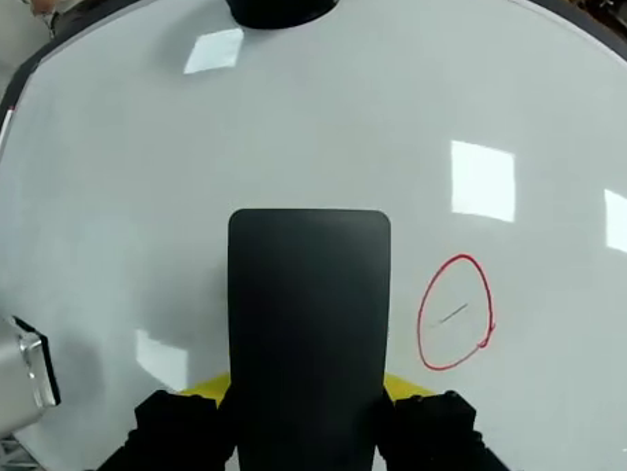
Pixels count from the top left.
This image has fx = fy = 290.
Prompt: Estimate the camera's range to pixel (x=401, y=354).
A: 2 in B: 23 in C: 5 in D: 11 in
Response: C

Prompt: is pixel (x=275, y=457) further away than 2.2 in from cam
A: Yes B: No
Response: A

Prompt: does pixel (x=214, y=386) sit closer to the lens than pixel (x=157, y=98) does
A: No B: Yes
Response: B

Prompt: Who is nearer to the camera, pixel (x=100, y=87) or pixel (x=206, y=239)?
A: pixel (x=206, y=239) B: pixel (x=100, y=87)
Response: A

